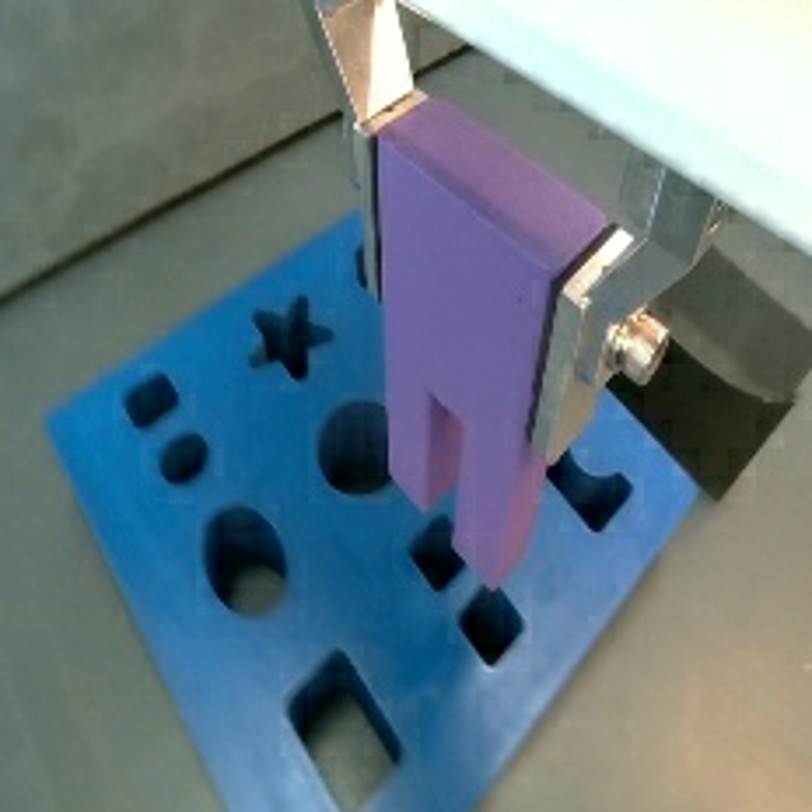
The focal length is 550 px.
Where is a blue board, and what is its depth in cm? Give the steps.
Position in the image: (246, 439)
Opposite edges: (89, 389), (540, 715)
Size in the image = √((540 − 89)² + (715 − 389)²) = 556 px
Real size ≈ 23.9 cm
Depth = focal length × real size ÷ size in the image = 550 × 23.9 ÷ 556 = 23.6 cm
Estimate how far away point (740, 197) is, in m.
0.071
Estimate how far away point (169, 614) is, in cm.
22.4
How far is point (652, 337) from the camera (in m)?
0.109
